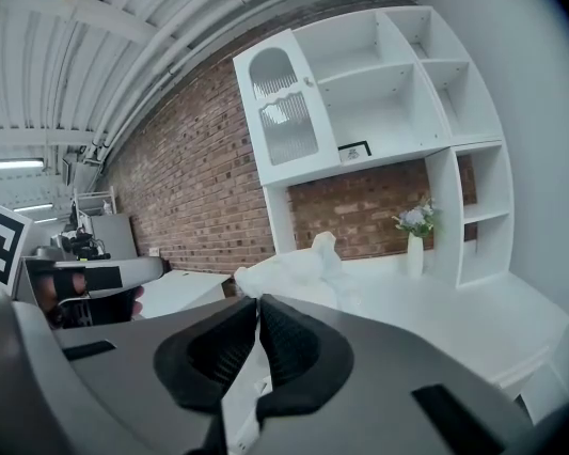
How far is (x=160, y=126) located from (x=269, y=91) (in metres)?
1.382

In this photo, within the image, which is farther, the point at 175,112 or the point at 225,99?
the point at 175,112

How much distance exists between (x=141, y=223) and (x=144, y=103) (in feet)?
4.544

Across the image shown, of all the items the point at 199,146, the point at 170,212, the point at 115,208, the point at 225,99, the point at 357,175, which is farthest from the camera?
the point at 115,208

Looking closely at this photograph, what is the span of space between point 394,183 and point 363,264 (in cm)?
42.2

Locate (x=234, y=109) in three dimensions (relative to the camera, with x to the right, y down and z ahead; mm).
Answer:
(-314, -786, 872)

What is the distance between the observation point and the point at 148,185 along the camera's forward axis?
131.3 cm

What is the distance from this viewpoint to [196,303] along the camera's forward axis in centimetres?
81.8

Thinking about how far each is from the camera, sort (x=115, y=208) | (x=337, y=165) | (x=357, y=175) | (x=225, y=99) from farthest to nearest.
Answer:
(x=115, y=208), (x=225, y=99), (x=357, y=175), (x=337, y=165)

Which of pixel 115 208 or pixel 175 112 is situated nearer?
pixel 175 112

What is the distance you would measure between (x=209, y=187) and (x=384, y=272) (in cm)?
119.4

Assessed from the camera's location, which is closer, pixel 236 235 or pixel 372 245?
pixel 372 245

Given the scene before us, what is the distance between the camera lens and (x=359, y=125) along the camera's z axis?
0.643m

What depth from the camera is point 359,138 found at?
2.157ft

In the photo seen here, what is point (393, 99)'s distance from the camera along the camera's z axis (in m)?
0.558

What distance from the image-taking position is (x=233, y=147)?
0.936m

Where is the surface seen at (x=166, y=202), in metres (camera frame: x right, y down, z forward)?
(-1.110, -0.225, 1.255)

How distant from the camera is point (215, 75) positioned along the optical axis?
848mm

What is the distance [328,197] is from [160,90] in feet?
6.161

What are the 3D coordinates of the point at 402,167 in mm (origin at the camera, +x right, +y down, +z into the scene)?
(587, -279, 680)

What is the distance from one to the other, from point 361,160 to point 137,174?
7.289ft

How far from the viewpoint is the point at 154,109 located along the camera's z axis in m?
1.106

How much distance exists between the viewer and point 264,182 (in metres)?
0.584
